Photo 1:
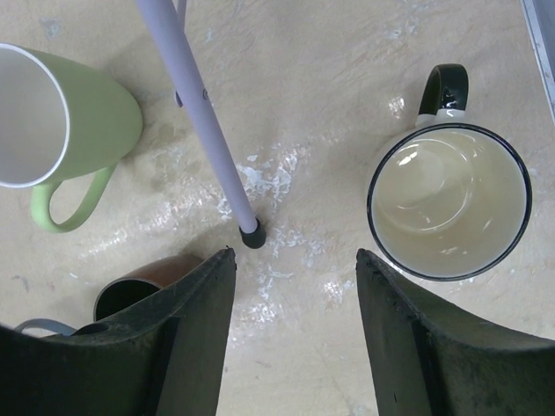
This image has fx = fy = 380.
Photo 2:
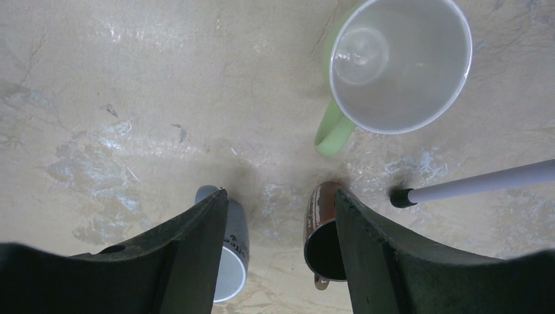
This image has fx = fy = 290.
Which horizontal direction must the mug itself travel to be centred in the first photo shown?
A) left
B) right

B)

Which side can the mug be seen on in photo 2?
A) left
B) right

B)

